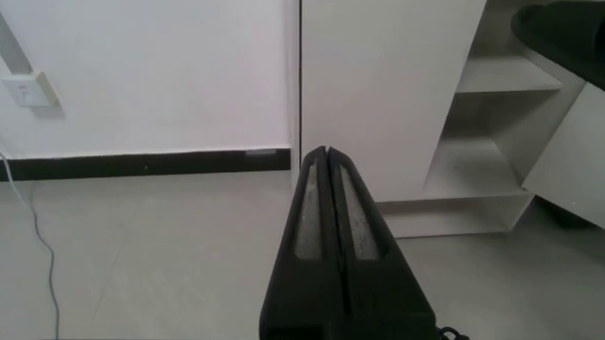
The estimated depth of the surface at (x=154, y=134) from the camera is 69.0 cm.
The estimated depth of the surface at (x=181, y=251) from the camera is 61.9 cm.
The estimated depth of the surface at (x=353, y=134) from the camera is 47.8 cm.
